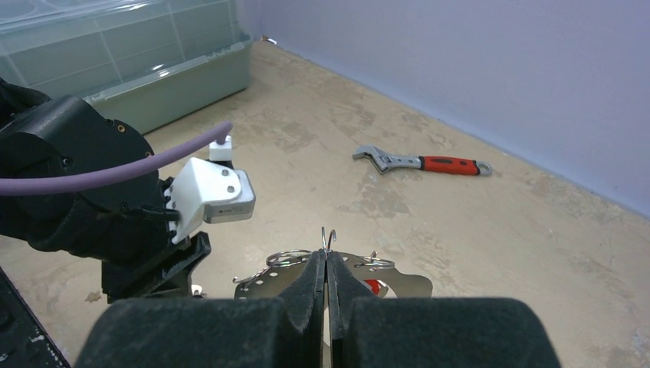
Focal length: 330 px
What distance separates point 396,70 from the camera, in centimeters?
Depth: 75.1 cm.

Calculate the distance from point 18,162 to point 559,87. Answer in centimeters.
That's roughly 70.7 cm.

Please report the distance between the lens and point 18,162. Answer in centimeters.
Roughly 17.4 cm.

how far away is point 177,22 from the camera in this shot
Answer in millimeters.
About 540 mm.

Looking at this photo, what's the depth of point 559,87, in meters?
It's roughly 0.572 m from the lens.

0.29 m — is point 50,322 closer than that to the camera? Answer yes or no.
No

